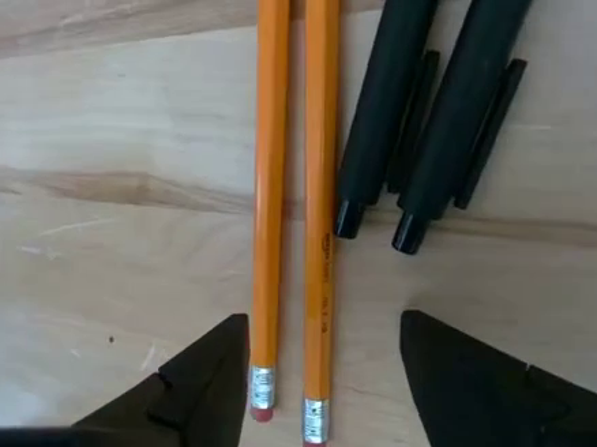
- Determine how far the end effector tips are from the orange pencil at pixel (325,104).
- 53 millimeters
